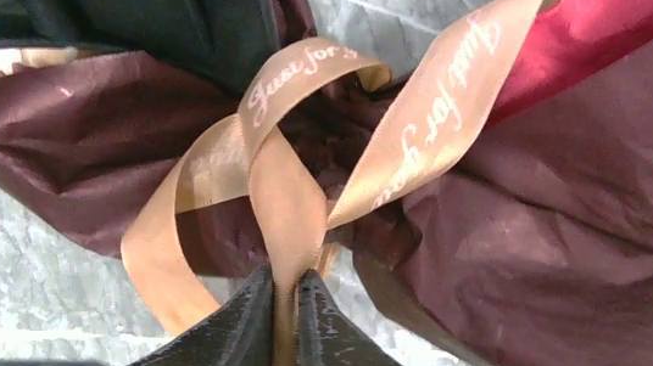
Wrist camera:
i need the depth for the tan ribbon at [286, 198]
Approximately 14.5 cm.
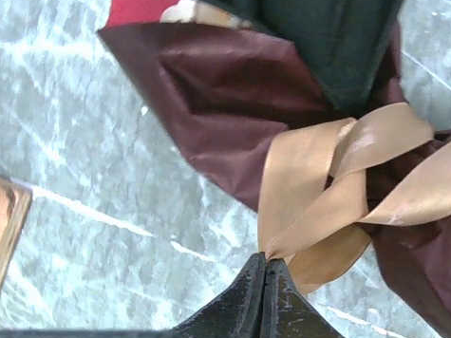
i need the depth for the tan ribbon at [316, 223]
Approximately 16.0 cm.
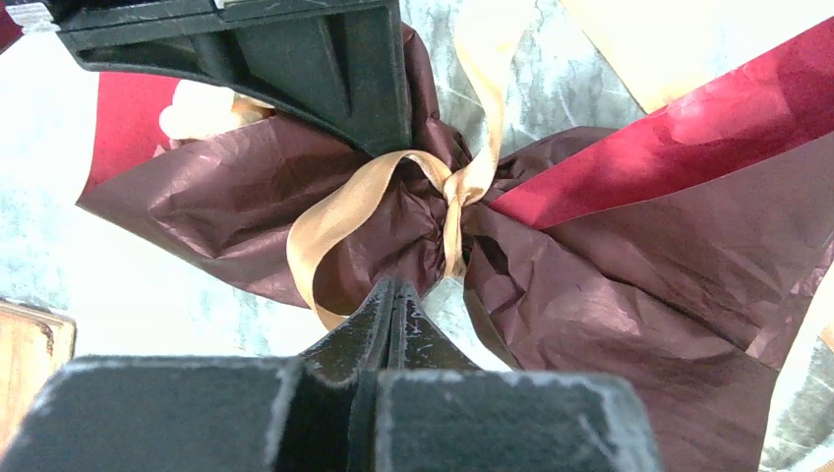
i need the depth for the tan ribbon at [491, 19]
Approximately 18.5 cm.
